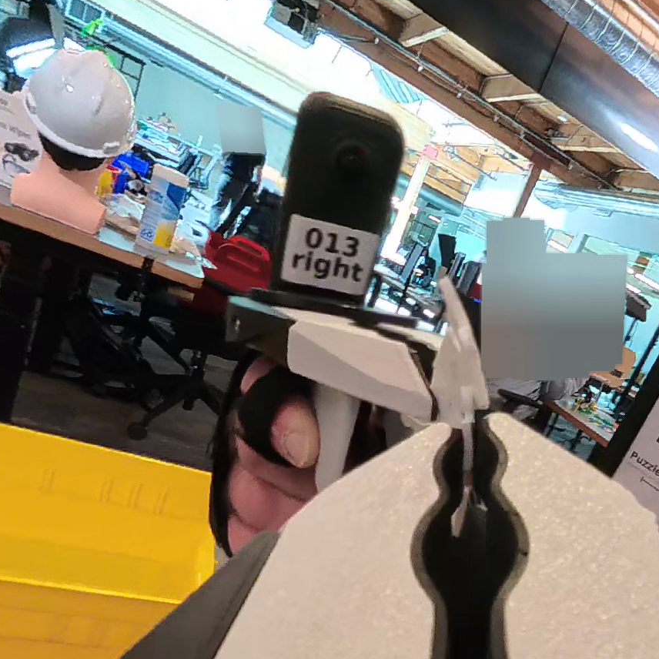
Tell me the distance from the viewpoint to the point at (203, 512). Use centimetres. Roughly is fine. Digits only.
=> 63
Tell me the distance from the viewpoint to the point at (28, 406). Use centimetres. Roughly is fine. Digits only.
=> 261
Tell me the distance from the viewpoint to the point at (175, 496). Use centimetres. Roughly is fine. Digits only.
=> 63
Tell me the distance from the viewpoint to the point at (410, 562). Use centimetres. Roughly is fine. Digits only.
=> 8
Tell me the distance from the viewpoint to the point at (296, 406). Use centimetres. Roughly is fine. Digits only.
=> 22
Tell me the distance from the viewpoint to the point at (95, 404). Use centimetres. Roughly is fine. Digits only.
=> 281
